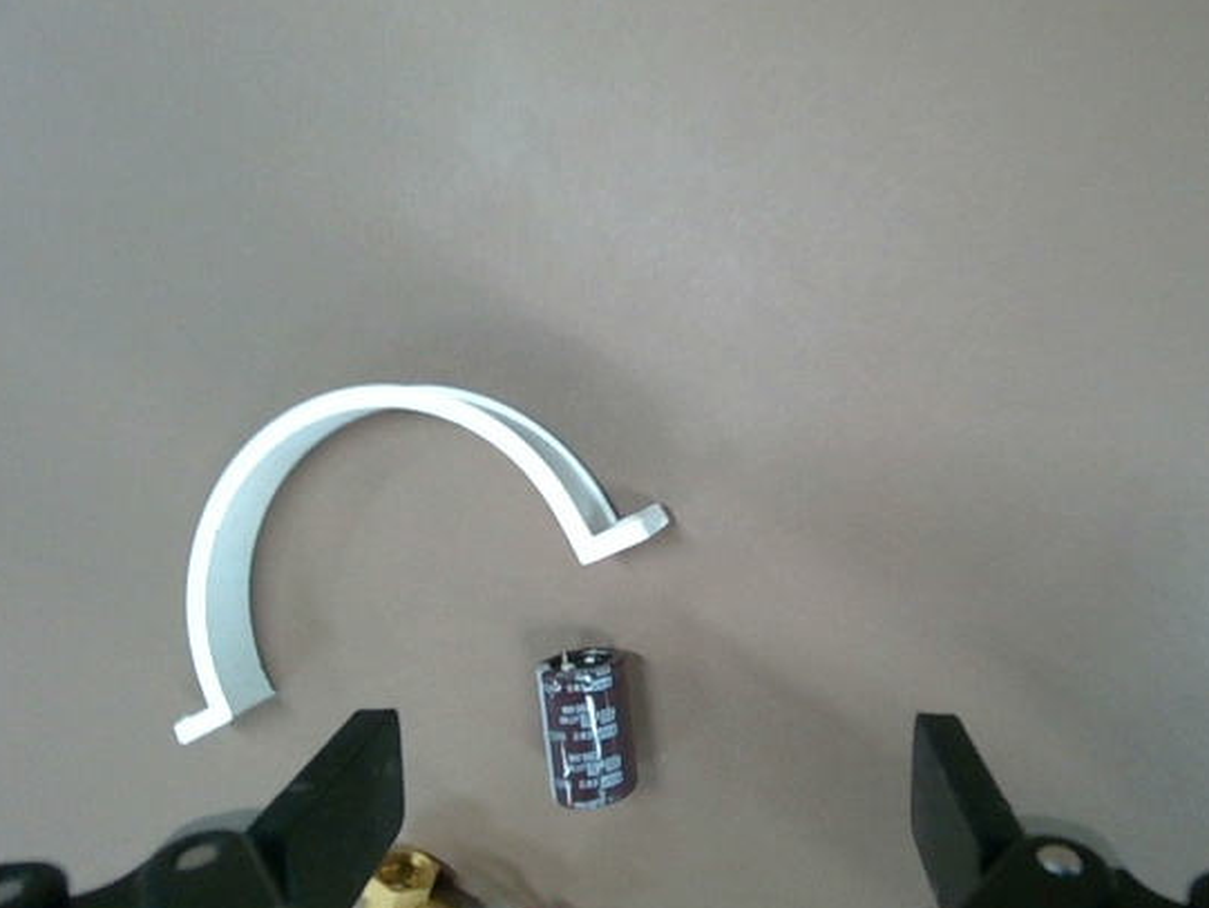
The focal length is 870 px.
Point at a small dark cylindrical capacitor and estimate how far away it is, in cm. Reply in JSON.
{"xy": [584, 727], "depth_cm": 28.5}
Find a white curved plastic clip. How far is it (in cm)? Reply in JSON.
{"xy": [253, 486], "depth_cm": 31.4}
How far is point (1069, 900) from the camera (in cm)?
9.7
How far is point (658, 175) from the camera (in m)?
0.30
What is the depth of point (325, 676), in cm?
33.1
